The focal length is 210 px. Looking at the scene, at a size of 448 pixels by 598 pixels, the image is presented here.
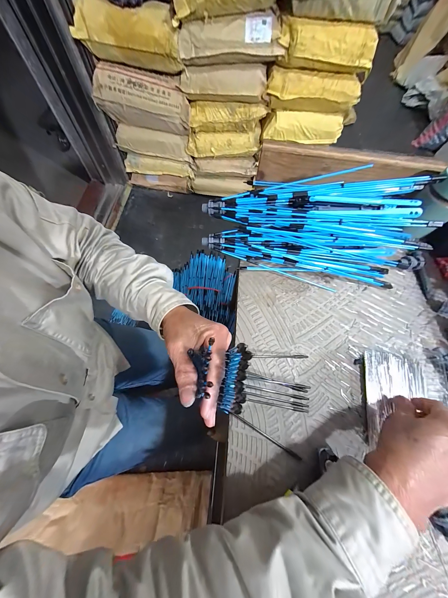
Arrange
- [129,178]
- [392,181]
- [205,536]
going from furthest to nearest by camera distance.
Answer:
[129,178] > [392,181] > [205,536]

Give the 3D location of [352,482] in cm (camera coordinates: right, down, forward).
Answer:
(10.9, 15.6, 17.5)

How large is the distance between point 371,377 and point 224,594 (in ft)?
0.890

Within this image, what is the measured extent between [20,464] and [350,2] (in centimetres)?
144.8

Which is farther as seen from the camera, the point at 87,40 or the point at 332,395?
the point at 87,40

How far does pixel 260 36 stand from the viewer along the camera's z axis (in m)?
0.798

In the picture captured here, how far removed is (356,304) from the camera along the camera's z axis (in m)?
0.338

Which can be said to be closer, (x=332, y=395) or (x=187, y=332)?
(x=187, y=332)

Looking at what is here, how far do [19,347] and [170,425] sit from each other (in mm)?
354

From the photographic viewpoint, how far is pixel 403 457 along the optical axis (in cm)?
18.1

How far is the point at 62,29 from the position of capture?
0.796 m

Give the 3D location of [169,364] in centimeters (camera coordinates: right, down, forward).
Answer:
(-13.7, 16.7, 52.4)

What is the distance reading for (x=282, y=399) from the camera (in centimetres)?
27.2

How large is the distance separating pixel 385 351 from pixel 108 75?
144.1cm

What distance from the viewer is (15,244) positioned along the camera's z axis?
0.184 meters

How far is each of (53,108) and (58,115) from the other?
0.097ft

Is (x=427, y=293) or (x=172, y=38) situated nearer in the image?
(x=427, y=293)

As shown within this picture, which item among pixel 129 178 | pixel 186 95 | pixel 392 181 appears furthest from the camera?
pixel 129 178

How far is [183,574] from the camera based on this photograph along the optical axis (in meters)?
0.146

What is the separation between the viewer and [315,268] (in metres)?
0.350

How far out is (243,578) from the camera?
140 millimetres

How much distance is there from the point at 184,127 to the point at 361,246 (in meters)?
1.196

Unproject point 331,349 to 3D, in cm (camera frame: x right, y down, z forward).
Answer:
(15.8, 7.4, 30.4)
